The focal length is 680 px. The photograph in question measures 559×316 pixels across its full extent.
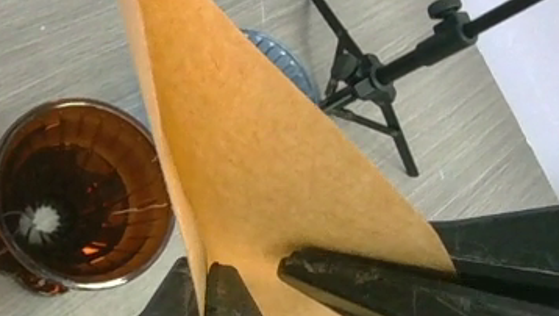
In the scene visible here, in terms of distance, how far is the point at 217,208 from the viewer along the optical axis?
142mm

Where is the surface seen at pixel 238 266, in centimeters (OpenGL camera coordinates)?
(-1.0, -2.5, -15.1)

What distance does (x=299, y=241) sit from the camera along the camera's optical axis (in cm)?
14.7

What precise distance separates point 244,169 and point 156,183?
0.861 ft

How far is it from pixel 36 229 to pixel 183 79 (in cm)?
32.2

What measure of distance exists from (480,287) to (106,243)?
0.303 metres

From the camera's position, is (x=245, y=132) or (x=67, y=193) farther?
(x=67, y=193)

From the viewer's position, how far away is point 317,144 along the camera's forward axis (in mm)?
132

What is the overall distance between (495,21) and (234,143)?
13.87 inches

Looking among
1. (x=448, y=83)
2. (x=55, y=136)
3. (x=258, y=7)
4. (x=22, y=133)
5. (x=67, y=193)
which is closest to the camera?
(x=22, y=133)

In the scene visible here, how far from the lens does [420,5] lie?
696 millimetres

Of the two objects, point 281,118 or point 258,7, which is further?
point 258,7

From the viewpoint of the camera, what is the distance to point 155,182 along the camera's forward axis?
0.392 m

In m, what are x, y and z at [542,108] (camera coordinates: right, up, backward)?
(0.269, 0.050, -0.727)

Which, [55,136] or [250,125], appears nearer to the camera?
[250,125]

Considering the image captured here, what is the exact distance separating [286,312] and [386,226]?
0.116 feet

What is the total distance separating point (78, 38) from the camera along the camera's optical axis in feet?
1.536

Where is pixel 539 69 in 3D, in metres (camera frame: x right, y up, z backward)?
(0.261, 0.088, -0.716)

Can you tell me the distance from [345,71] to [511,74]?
0.283 metres

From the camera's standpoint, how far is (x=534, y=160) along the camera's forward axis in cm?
73.9

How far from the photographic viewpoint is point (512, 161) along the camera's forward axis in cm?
71.4

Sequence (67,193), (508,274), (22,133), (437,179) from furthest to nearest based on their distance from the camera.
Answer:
1. (437,179)
2. (67,193)
3. (22,133)
4. (508,274)

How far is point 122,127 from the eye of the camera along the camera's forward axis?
1.262 ft
